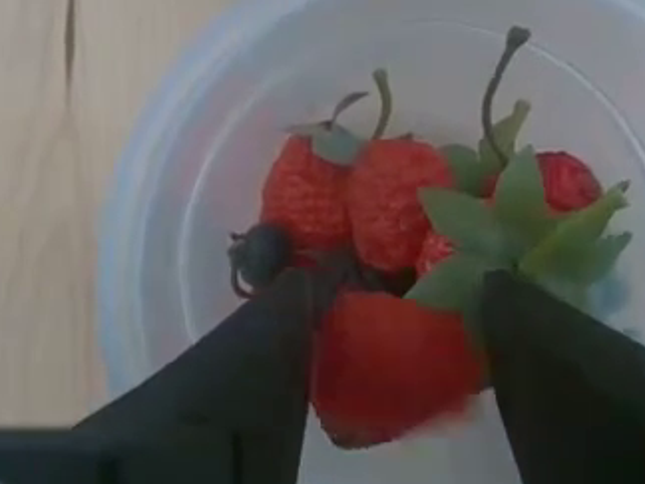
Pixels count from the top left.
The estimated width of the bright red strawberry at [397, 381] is 2.6 centimeters.
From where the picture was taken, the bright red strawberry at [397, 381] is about 10.0 centimeters away.
